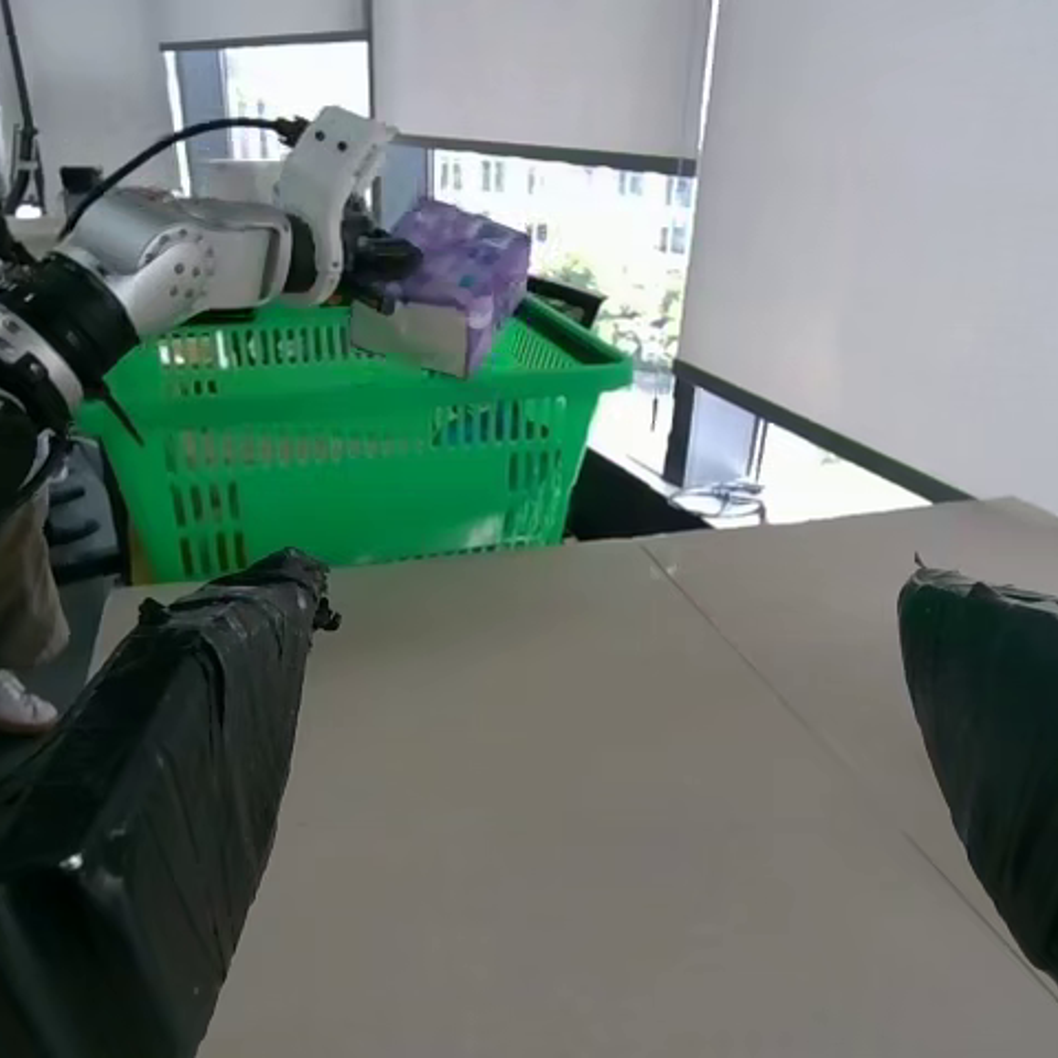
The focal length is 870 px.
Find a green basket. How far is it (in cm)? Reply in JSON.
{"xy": [470, 483], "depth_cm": 64.1}
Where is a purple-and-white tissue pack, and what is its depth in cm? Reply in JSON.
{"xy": [441, 320], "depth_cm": 55.5}
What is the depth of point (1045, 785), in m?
0.073
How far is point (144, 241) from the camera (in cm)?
39.7
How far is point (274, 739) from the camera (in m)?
0.086
